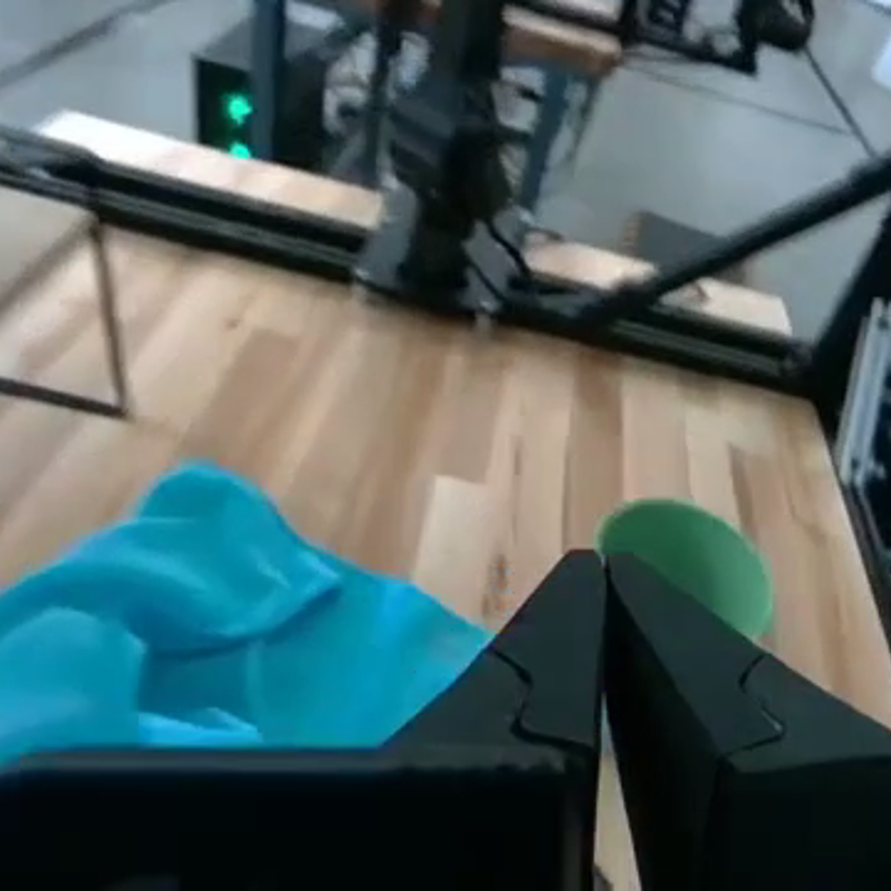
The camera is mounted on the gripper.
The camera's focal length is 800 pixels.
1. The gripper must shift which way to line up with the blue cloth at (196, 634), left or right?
left
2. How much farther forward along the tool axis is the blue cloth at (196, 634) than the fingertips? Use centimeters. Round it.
about 23cm
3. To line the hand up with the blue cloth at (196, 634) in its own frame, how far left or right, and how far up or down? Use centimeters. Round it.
18cm to the left / 16cm down
